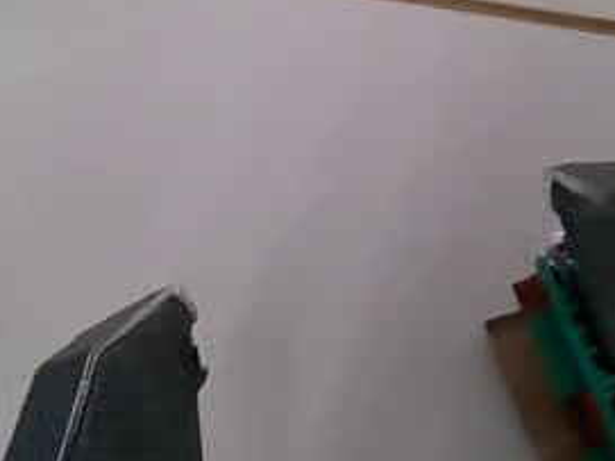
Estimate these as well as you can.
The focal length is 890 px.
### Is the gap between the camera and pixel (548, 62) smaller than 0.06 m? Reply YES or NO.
NO

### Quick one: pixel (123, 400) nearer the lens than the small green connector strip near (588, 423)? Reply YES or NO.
YES

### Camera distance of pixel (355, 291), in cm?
Around 14 cm

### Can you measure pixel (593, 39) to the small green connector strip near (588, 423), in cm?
Around 7 cm

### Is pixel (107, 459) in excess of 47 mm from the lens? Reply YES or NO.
YES

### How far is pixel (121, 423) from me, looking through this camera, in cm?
Around 8 cm

